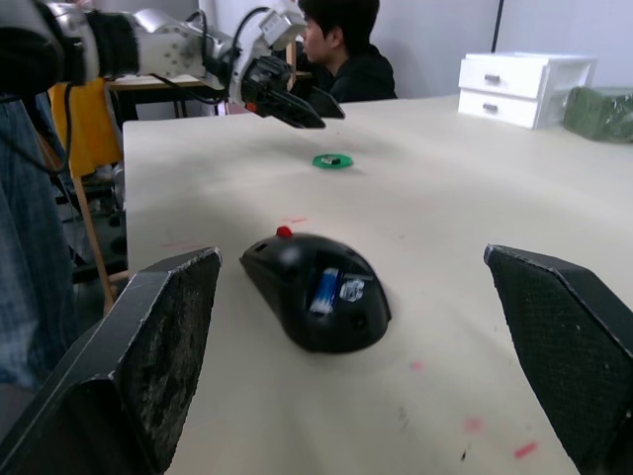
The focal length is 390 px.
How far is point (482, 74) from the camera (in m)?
0.691
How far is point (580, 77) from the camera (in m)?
0.625
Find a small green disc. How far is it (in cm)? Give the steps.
Position in the image: (332, 160)
Edge pixels: (313, 161), (352, 161)
Apparent size = 352 - 313 = 39 px
True size: about 4.7 cm
Distance from the camera = focal length * true size / apparent size = 390 * 4.7 / 39 = 47.0 cm
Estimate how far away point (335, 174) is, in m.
0.429
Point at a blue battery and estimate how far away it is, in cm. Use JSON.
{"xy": [323, 299], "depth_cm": 19.7}
